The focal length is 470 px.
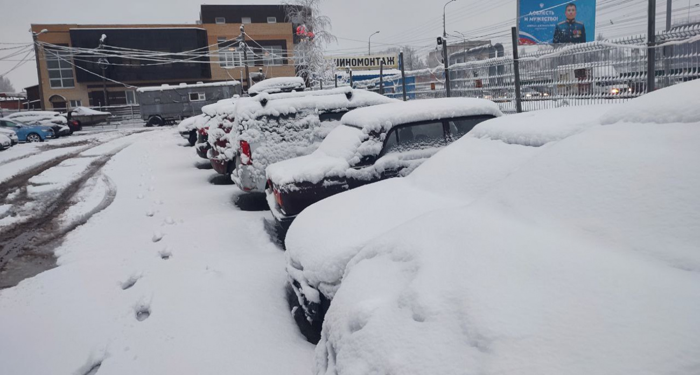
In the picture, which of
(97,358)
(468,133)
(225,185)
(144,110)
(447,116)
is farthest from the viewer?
(144,110)

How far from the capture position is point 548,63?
26.6 ft

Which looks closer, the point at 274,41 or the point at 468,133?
the point at 468,133

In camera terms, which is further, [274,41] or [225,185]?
[274,41]

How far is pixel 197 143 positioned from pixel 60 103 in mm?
42860

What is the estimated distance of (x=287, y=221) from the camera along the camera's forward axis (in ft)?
18.0

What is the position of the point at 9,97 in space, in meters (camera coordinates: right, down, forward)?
(-53.73, -14.17, 74.81)

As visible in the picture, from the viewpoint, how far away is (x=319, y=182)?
5.39m

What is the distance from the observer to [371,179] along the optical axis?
214 inches

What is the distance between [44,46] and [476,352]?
183ft

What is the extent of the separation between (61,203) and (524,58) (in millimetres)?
9194

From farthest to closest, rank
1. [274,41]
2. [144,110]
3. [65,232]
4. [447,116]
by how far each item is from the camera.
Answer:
[274,41], [144,110], [65,232], [447,116]

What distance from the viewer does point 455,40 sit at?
20594 mm

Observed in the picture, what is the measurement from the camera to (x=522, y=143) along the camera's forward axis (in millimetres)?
3623

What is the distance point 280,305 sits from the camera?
4.34 m

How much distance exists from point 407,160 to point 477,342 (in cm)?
397

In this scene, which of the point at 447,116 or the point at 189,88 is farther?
the point at 189,88

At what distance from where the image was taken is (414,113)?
5453mm

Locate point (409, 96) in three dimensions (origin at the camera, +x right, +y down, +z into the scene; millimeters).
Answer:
(1877, -2862, 14938)

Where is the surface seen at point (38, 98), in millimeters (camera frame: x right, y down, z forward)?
(-36985, -10581, 56219)

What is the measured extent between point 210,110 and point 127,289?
7236mm

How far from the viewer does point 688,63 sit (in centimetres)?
585

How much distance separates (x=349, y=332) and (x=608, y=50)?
6720 millimetres
